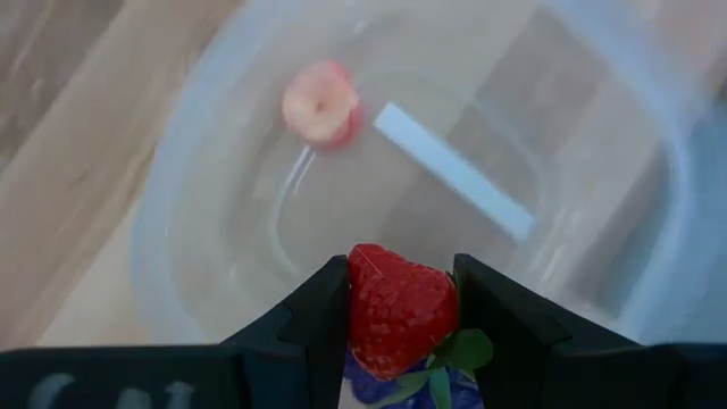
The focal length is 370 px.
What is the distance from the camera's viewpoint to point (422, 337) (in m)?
0.09

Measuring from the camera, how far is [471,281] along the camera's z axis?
0.09 metres

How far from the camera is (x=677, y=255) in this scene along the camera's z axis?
6.37 inches

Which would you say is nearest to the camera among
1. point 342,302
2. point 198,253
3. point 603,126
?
point 342,302

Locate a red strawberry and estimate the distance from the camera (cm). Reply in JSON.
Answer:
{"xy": [397, 307], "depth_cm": 8.6}

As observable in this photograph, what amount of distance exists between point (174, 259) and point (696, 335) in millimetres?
229

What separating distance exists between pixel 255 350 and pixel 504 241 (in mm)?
144

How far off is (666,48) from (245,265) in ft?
0.70

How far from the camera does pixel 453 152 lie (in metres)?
0.16

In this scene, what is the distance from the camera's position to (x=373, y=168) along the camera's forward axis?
0.15 meters

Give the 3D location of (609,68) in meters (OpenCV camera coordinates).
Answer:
(0.111, -0.064, 0.167)

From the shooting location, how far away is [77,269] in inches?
5.67

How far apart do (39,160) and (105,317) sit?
0.215 ft

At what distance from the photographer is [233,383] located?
0.116 ft

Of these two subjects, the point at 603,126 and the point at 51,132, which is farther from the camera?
the point at 603,126

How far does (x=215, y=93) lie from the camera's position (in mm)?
144

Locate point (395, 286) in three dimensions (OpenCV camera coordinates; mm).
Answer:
(7, 19, 88)

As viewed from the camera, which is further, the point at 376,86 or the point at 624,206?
the point at 624,206
